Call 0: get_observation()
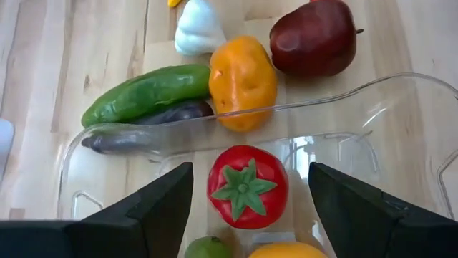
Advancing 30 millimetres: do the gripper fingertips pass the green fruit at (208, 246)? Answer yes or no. No
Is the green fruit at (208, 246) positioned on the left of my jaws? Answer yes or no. Yes
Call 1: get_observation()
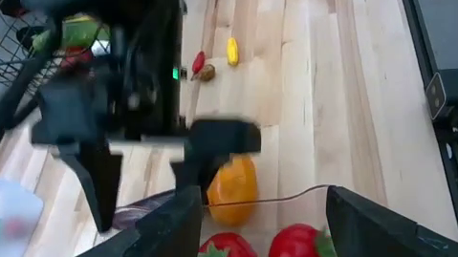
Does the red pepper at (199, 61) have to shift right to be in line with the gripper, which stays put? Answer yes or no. Yes
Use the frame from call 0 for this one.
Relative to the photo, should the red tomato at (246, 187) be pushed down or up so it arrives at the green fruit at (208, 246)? down
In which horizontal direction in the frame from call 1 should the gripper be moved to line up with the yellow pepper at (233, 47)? left
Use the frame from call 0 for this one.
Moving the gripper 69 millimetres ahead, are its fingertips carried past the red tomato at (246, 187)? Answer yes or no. Yes
